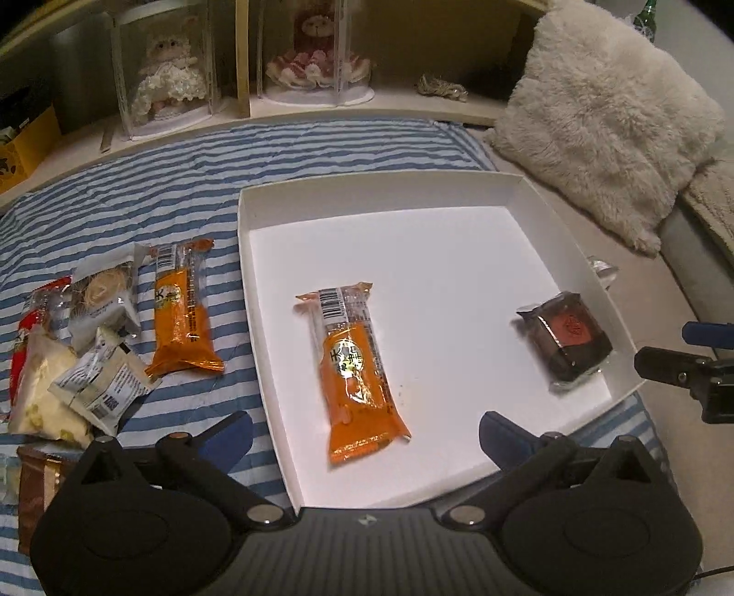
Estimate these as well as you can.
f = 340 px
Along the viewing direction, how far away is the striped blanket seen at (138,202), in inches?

12 inches

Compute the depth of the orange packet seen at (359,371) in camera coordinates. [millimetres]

229 millimetres

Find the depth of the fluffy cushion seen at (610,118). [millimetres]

328 millimetres

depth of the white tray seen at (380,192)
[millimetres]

327 millimetres

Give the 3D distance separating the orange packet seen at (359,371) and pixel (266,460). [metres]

0.09 metres

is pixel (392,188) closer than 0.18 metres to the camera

no

